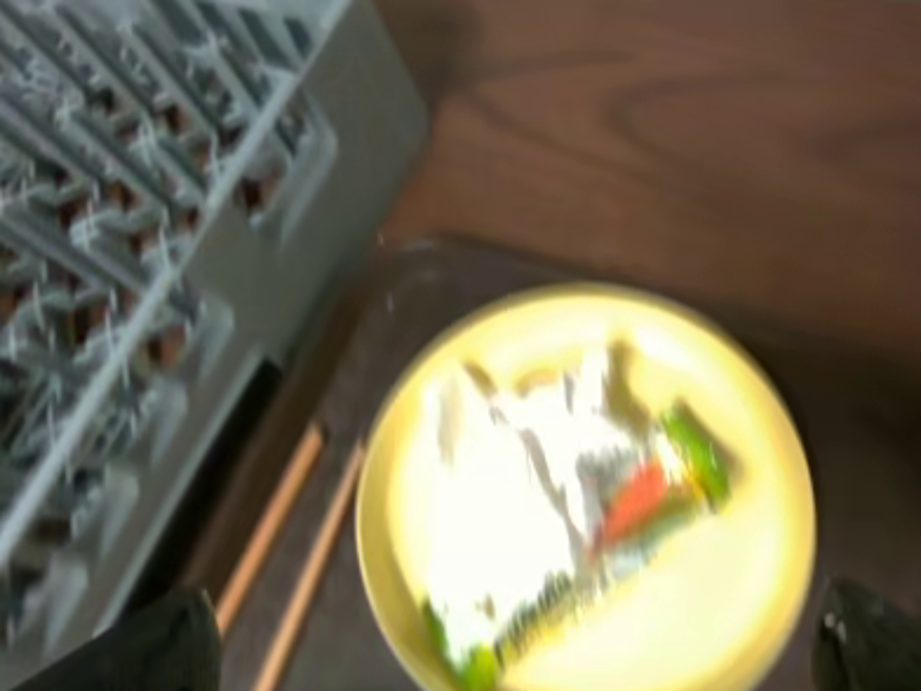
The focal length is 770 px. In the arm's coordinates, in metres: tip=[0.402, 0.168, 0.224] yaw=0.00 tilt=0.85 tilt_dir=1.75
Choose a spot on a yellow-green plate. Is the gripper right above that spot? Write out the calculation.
Yellow-green plate: at (619, 687)
Where the gripper would land: (615, 682)
Error right in the image: about 0.001 m
Error up in the image: about -0.001 m
Image right, in the arm's axes = (cos(yaw), sin(yaw)) = (cos(0.00), sin(0.00)) = (1.000, 0.000)
Image up, in the arm's axes = (-sin(yaw), cos(yaw)) = (0.000, 1.000)
Move = error right * image right + error up * image up = 0.001 * (1.000, 0.000) + (-0.001) * (0.000, 1.000) = (0.001, -0.001) m
Target = tip + move = (0.402, 0.168) + (0.001, -0.001) = (0.403, 0.167) m
Length of the move = sqrt(0.001^2 + (-0.001)^2) = 0.001 m
Lined up (within 0.02 m)? 0.001 < 0.02, so yes
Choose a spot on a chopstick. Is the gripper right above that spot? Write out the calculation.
Chopstick: at (297, 612)
Where the gripper would land: (615, 682)
Error right in the image: about -0.137 m
Error up in the image: about 0.029 m
Image right, in the arm's axes = (cos(yaw), sin(yaw)) = (cos(0.00), sin(0.00)) = (1.000, 0.000)
Image up, in the arm's axes = (-sin(yaw), cos(yaw)) = (0.000, 1.000)
Move = error right * image right + error up * image up = -0.137 * (1.000, 0.000) + 0.029 * (0.000, 1.000) = (-0.137, 0.029) m
Target = tip + move = (0.402, 0.168) + (-0.137, 0.029) = (0.265, 0.197) m
Length of the move = sqrt((-0.137)^2 + 0.029^2) = 0.140 m
Lined up (within 0.02 m)? 0.140 >= 0.02, so no
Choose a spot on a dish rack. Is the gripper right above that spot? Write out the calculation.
Dish rack: at (92, 137)
Where the gripper would land: (615, 682)
Error right in the image: about -0.275 m
Error up in the image: about 0.283 m
Image right, in the arm's axes = (cos(yaw), sin(yaw)) = (cos(0.00), sin(0.00)) = (1.000, 0.000)
Image up, in the arm's axes = (-sin(yaw), cos(yaw)) = (0.000, 1.000)
Move = error right * image right + error up * image up = -0.275 * (1.000, 0.000) + 0.283 * (0.000, 1.000) = (-0.275, 0.283) m
Target = tip + move = (0.402, 0.168) + (-0.275, 0.283) = (0.127, 0.451) m
Length of the move = sqrt((-0.275)^2 + 0.283^2) = 0.395 m
Lined up (within 0.02 m)? 0.395 >= 0.02, so no
